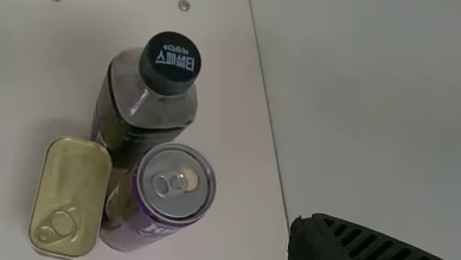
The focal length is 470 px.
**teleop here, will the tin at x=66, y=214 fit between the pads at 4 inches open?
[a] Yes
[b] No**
[a] Yes

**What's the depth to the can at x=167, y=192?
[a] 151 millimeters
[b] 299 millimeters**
[b] 299 millimeters

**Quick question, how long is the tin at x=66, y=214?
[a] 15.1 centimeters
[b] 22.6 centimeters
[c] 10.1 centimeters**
[c] 10.1 centimeters

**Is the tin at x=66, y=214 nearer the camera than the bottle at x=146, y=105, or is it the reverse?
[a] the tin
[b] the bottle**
[b] the bottle

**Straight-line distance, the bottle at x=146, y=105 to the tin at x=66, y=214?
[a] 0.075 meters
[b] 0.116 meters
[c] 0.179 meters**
[b] 0.116 meters

